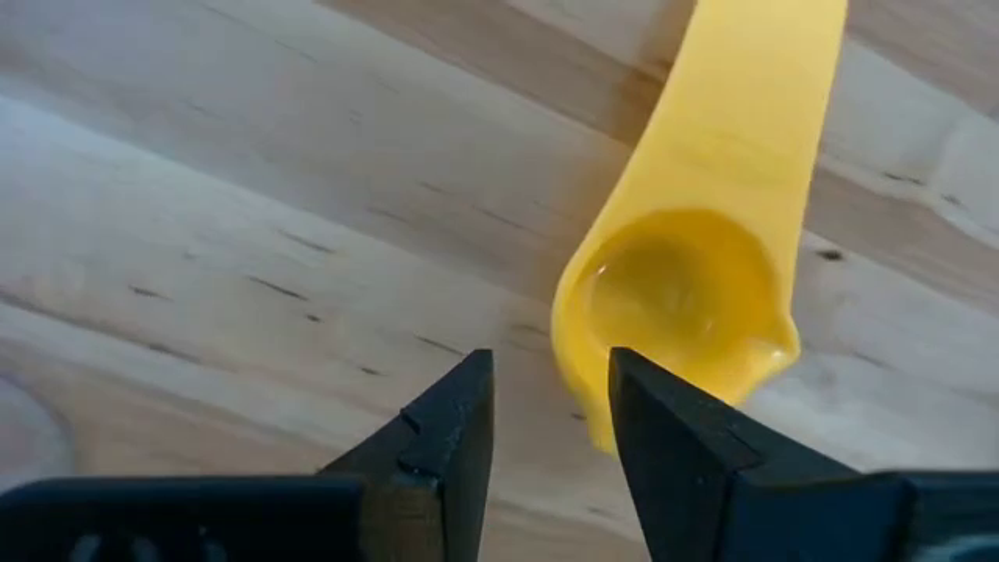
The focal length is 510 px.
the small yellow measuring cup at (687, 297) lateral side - Right
